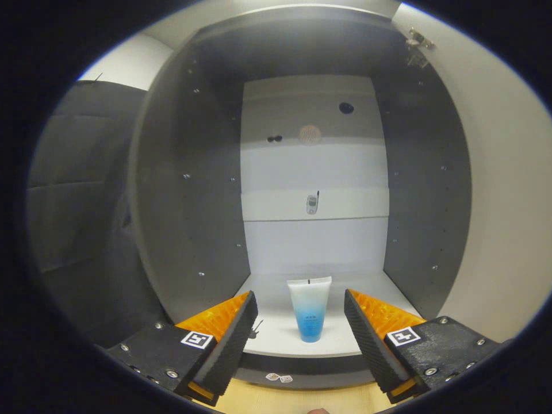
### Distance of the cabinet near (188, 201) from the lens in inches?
The camera is 9.5in from the cabinet near (188, 201).

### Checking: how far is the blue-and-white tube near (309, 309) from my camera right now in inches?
The blue-and-white tube near (309, 309) sits about 7.2in away.

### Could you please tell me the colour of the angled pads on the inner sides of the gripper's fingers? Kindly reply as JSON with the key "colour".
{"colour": "orange"}

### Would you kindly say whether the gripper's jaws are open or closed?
Open

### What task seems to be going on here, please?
Picking up or placing a tube

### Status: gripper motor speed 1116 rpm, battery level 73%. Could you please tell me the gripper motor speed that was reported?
1116 rpm

